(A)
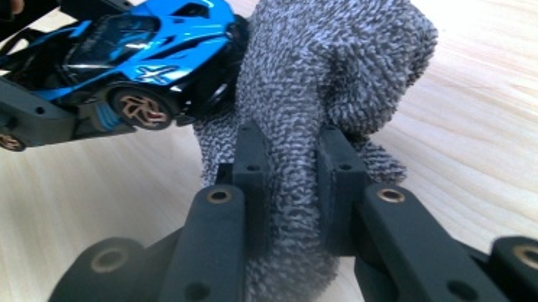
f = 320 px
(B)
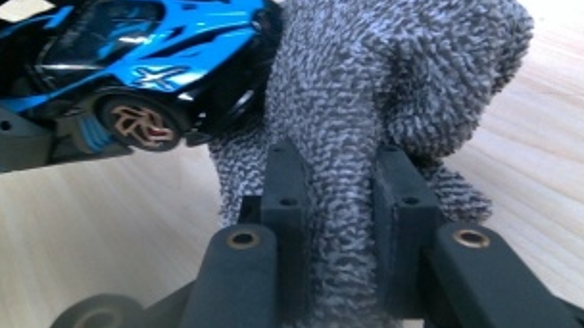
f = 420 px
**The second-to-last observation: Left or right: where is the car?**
Left

